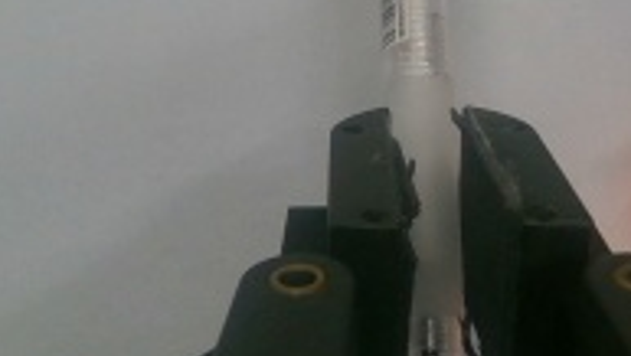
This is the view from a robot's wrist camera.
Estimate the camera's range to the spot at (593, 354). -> 7.1 centimeters
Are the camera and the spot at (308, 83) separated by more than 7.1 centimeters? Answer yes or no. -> yes
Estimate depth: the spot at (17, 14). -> 15.0 centimeters
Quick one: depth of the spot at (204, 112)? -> 13.8 centimeters
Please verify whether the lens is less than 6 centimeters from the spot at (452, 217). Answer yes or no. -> no
